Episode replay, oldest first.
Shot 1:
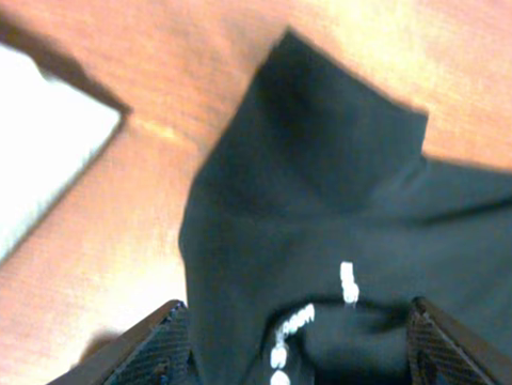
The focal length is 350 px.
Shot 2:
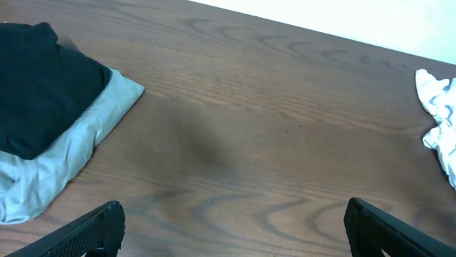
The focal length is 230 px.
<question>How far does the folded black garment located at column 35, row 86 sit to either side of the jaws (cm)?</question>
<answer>left: 26.5</answer>
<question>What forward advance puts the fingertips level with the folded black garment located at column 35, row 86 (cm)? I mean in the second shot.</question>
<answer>23.6</answer>
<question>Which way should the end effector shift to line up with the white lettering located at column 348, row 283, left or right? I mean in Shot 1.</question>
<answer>right</answer>
